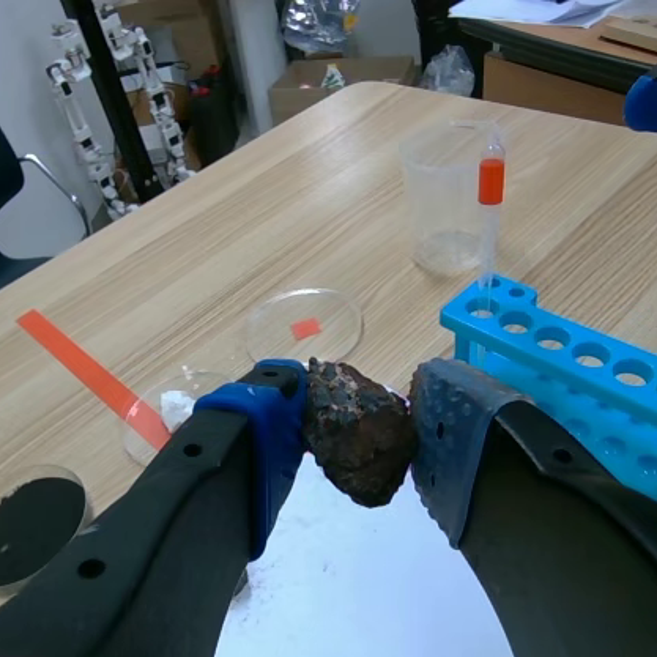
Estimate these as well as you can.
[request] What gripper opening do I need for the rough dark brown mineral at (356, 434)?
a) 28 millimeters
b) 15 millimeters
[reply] a
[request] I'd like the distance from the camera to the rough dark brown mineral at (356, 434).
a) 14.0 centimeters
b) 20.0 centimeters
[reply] a
